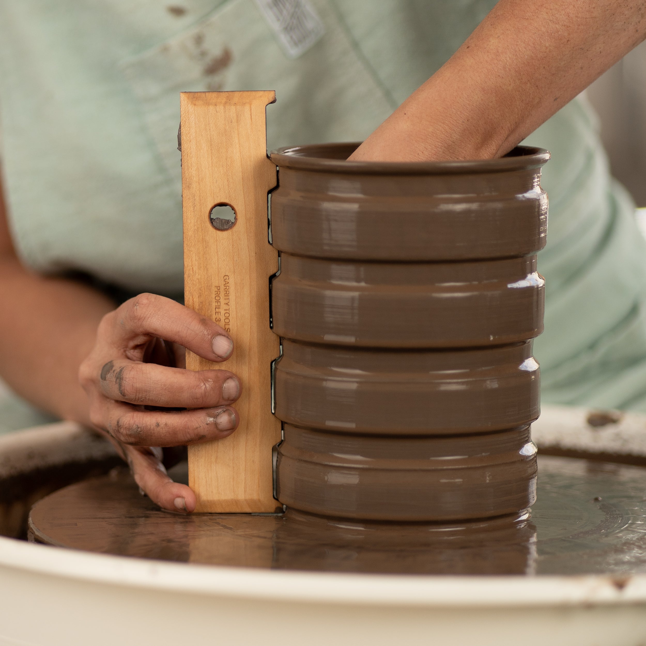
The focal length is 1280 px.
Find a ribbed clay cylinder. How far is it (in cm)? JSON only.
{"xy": [407, 335], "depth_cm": 66.0}
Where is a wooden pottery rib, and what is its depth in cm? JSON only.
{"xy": [232, 288], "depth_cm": 73.1}
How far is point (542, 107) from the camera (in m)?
0.709
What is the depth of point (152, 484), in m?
0.753
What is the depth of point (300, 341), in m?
0.696
